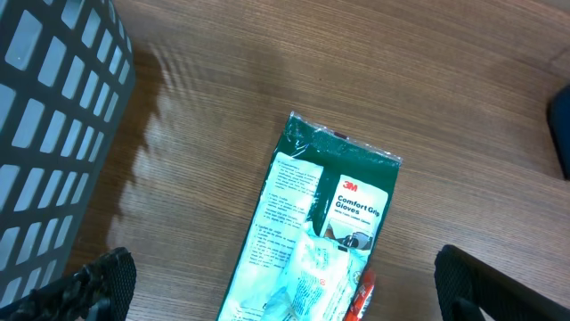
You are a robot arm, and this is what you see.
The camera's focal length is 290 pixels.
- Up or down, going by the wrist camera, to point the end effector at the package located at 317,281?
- down
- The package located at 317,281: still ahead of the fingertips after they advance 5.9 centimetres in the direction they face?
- yes
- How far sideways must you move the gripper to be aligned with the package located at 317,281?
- 3 centimetres to the right
